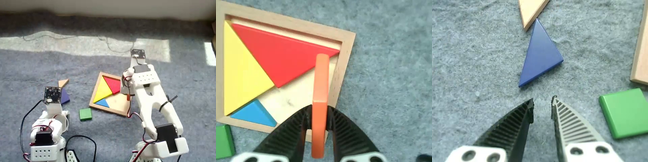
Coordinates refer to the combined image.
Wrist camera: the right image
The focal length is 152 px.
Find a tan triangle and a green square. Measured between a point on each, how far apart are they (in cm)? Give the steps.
Tan triangle: at (531, 10), depth ≈ 14.4 cm
Green square: at (626, 111), depth ≈ 12.4 cm
Gap in the image plane ≈ 12.0 cm
Depth gap = 14.4 - 12.4 = 2.0 cm
Straight-line distance = sqrt(gap in the image plane^2 + depth gap^2) = sqrt(12.0^2 + 2.0^2) = 12.2 cm
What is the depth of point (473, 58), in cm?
15.0
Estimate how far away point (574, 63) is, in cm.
14.3
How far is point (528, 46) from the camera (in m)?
0.148
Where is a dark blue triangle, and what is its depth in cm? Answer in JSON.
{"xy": [540, 55], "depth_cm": 13.7}
